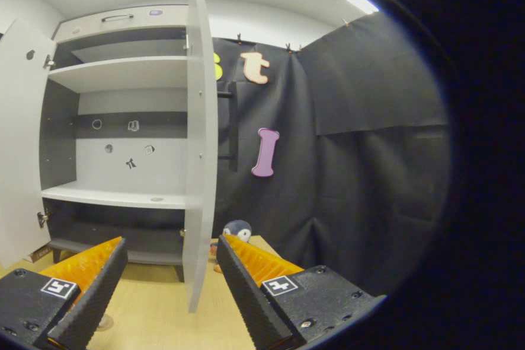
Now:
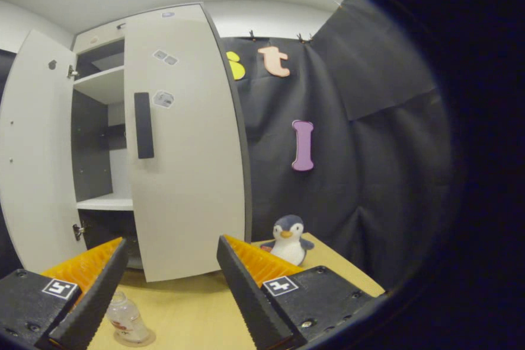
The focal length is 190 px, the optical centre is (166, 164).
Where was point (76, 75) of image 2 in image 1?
[52, 64]
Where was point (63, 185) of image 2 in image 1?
[30, 174]
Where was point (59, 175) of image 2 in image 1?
[27, 165]
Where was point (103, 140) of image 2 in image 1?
[71, 129]
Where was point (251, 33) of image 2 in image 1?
[239, 36]
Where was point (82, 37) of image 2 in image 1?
[65, 25]
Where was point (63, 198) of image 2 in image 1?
[29, 187]
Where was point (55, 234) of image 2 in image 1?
[22, 221]
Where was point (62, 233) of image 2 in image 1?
[28, 221]
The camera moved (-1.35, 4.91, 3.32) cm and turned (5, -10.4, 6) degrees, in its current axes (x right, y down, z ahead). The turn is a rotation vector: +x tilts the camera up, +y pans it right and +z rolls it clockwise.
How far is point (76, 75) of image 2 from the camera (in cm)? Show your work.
Same point in image 1: (52, 64)
Lens distortion: too large to triangulate
Depth by eye ~ 53.0 cm
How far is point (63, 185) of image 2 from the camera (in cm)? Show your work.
Same point in image 1: (30, 174)
Lens distortion: too large to triangulate
Depth by eye ~ 50.2 cm
